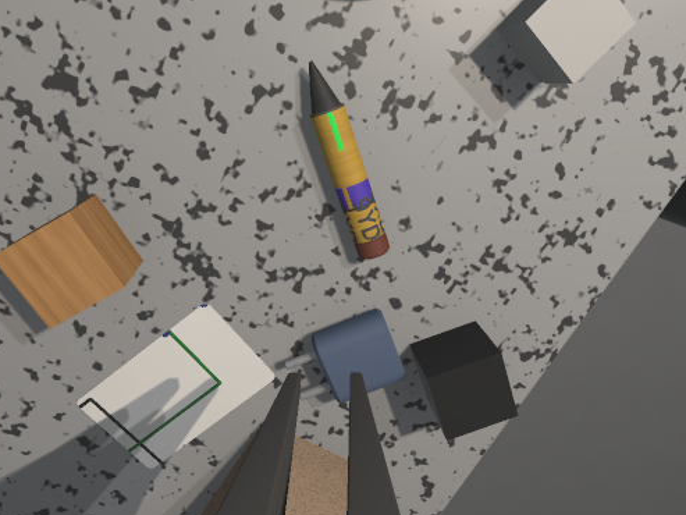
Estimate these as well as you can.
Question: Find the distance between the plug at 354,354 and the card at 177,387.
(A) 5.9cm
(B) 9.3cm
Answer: B

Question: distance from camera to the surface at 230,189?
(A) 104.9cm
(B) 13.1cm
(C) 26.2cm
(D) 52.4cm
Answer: C

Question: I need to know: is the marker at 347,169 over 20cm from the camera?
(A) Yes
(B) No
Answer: A

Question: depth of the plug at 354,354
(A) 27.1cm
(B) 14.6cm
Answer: A

